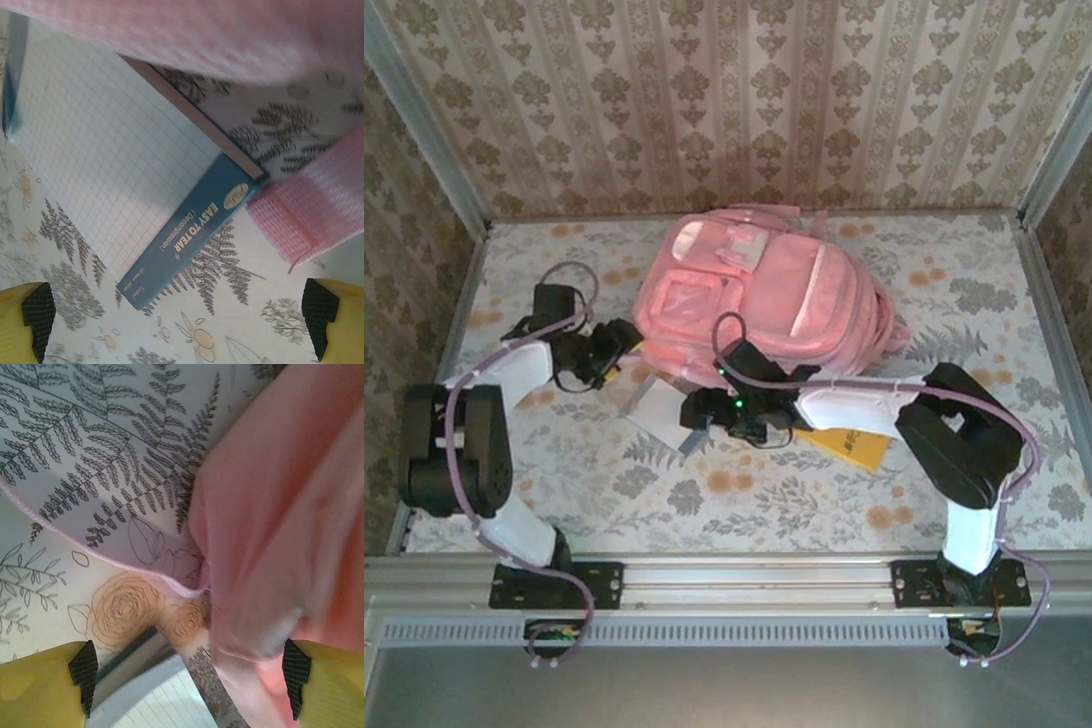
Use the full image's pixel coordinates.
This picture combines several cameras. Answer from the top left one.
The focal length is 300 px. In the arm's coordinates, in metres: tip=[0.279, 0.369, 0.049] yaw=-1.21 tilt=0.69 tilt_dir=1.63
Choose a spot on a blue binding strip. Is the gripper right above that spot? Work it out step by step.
Blue binding strip: at (191, 239)
Where the gripper would land: (229, 252)
Gap right in the image ≈ -0.009 m
Gap up in the image ≈ 0.009 m
Image right, in the arm's axes = (cos(yaw), sin(yaw)) = (cos(-1.21), sin(-1.21)) = (0.353, -0.936)
Image up, in the arm's axes = (-sin(yaw), cos(yaw)) = (0.936, 0.353)
Move = gap right × image right + gap up × image up = -0.009 × (0.353, -0.936) + 0.009 × (0.936, 0.353) = (0.005, 0.012) m
New position = tip + move = (0.279, 0.369) + (0.005, 0.012) = (0.284, 0.381) m
Distance to move = √(0.005² + 0.012²) = 0.013 m
Lined up (within 0.02 m)? 0.013 < 0.02, so yes
